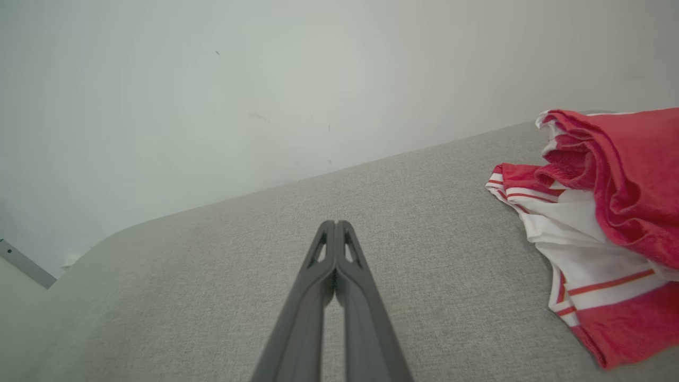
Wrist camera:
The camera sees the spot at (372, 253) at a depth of 25.4 centimeters.
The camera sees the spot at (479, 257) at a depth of 21.7 centimeters.
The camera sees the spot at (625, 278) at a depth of 16.1 centimeters.
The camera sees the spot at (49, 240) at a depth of 98.4 centimeters.
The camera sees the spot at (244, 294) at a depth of 26.6 centimeters.
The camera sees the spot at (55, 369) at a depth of 27.2 centimeters.
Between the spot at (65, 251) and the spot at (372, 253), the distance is 139.0 centimeters.
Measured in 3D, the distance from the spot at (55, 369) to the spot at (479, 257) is 46.6 centimeters.
